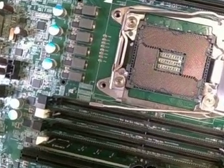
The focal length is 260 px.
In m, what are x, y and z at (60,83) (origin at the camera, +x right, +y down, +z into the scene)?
(-0.041, 0.000, 0.207)

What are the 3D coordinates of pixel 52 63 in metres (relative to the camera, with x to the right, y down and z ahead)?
(-0.045, -0.016, 0.199)

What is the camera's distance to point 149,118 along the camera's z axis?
0.194 meters

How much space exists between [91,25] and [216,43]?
0.095 meters

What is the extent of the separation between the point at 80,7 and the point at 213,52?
0.109 metres

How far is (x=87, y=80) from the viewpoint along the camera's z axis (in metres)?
0.204

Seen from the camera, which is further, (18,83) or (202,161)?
(18,83)

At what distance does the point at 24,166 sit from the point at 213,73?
6.63 inches

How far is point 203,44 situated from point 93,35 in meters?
0.084

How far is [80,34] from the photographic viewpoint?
0.649ft

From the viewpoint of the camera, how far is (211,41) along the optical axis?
0.619 feet

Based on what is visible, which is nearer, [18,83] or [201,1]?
[201,1]

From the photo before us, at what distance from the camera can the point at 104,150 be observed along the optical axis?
0.192m

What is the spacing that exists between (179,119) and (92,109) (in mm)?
67

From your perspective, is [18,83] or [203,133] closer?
[203,133]

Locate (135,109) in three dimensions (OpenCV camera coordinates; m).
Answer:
(0.017, 0.019, 0.181)

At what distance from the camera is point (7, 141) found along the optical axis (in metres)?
0.213

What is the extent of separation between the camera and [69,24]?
20.6 cm

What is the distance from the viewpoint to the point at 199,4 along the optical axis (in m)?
0.189

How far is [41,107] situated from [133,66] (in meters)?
0.078

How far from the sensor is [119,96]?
0.199m
